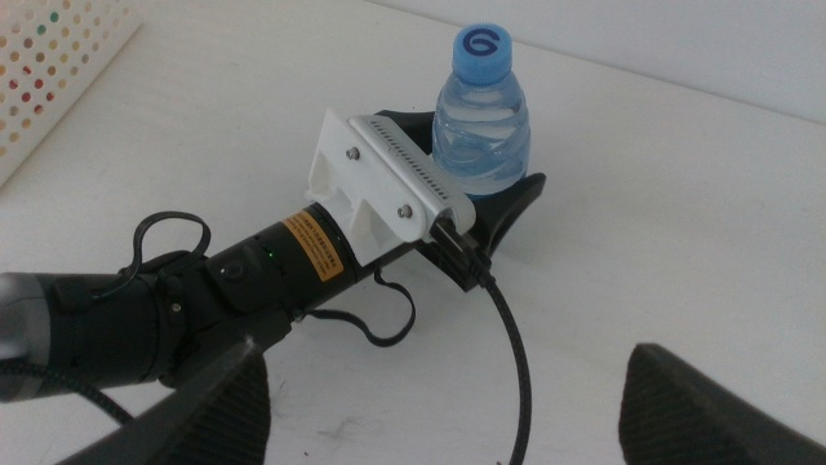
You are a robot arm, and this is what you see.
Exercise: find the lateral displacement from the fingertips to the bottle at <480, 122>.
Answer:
It's 1.3 in right.
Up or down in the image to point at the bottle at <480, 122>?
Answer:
Camera frame says up.
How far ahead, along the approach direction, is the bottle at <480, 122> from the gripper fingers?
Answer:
Close to 9.5 in.
